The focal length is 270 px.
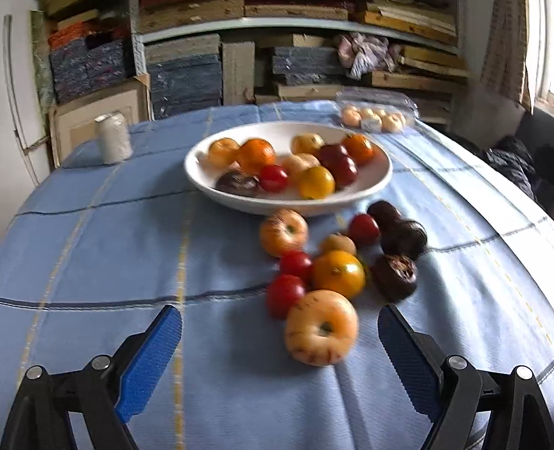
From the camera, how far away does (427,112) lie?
4.402ft

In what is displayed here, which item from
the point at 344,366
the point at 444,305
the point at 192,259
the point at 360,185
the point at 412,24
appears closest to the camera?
the point at 344,366

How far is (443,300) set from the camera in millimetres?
182

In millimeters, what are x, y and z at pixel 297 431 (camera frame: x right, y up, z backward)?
(11, -117, -118)

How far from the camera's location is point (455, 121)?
143.1cm

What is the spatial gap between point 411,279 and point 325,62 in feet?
4.582

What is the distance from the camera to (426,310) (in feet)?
0.590

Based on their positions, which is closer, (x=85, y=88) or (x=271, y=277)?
(x=271, y=277)

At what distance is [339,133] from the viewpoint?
396mm

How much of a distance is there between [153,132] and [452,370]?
64.5cm

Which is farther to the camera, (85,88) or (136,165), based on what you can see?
(85,88)

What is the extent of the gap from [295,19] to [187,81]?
0.641m

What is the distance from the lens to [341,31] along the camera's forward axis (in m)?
1.192

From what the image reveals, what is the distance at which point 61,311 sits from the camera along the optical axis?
17.6cm

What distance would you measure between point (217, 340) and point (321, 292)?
0.262ft

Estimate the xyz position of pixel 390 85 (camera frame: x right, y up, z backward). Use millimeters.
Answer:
(603, 750, -1194)

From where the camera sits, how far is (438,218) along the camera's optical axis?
0.899 ft

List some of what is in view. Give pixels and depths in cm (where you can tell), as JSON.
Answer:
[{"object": "white bowl", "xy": [209, 181]}, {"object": "pale peach-coloured apple", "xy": [321, 328], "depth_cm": 14.4}, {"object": "can", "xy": [113, 139], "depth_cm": 38.9}, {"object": "orange-yellow fruit", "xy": [339, 274], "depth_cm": 17.2}]
